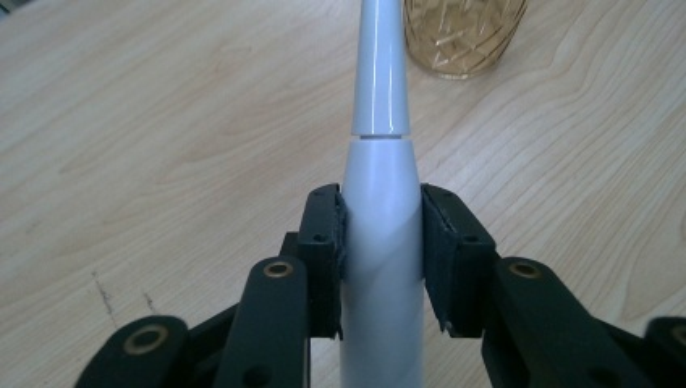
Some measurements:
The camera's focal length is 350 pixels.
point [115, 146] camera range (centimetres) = 24.1
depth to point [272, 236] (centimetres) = 20.5
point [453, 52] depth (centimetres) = 21.3
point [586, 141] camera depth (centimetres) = 20.8
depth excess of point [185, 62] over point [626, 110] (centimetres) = 5.0
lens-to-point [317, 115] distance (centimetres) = 23.4
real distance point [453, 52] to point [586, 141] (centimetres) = 9.6
